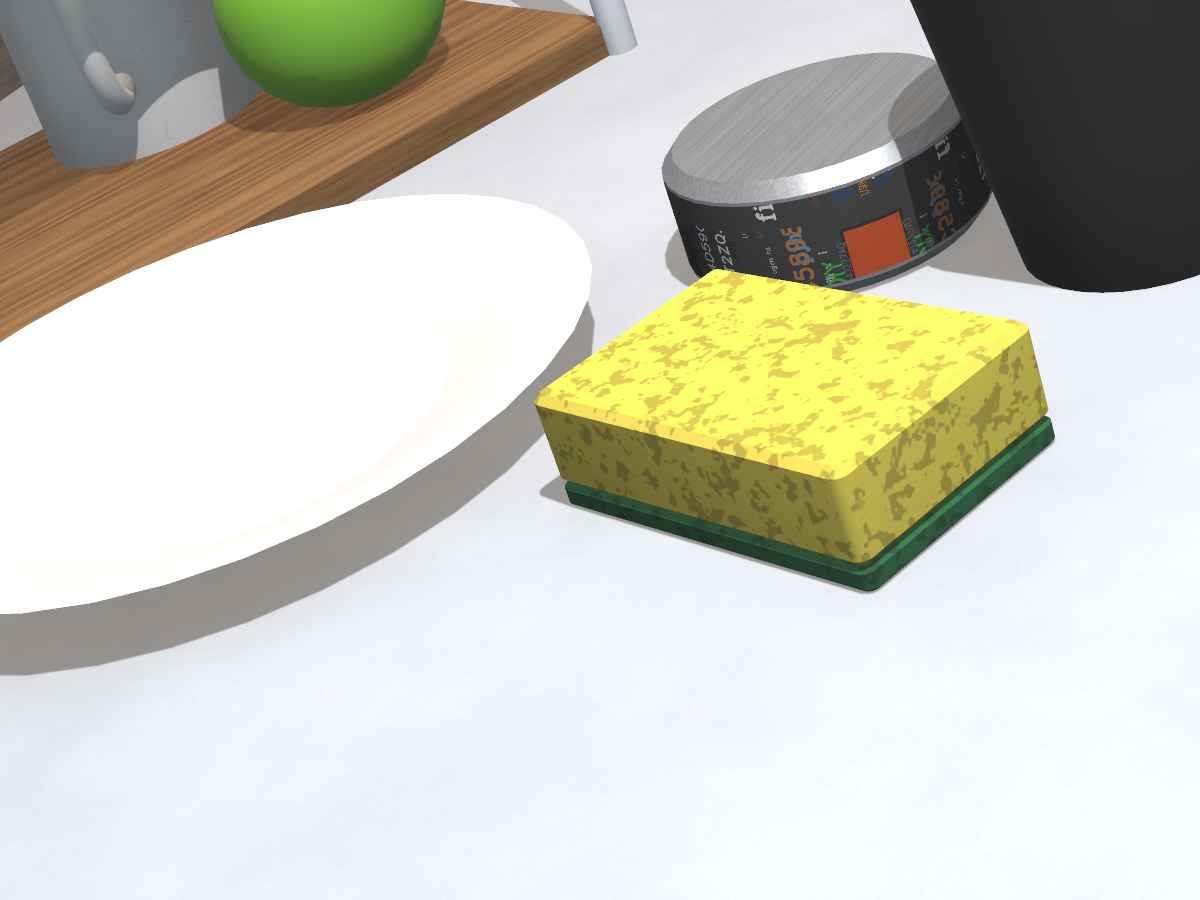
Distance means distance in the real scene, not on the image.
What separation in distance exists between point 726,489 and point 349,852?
0.367ft

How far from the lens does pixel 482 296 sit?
65.9 cm

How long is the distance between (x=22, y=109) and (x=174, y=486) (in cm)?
42.8

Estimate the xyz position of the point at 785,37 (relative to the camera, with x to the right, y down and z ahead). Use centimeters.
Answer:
(6.2, -13.8, 79.7)

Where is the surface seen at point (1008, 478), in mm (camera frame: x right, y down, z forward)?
(88, 6, 513)

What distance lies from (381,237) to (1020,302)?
0.212 meters

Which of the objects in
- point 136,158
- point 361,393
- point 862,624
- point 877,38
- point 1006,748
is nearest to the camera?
point 1006,748

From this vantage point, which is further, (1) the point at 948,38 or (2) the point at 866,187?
(2) the point at 866,187

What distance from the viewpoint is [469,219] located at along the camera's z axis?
0.692 meters

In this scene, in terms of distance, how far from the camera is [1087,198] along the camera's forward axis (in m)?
0.557

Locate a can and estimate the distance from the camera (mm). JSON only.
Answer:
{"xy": [827, 174], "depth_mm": 599}

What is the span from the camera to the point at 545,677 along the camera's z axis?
0.501 metres

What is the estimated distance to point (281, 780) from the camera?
498mm

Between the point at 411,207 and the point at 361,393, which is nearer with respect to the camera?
the point at 361,393

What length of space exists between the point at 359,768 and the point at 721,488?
0.318ft

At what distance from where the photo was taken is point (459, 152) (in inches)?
31.35

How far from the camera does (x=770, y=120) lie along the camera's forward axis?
63.9 cm

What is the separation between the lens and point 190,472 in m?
0.632

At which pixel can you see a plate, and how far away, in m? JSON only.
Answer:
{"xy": [267, 385], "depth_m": 0.667}
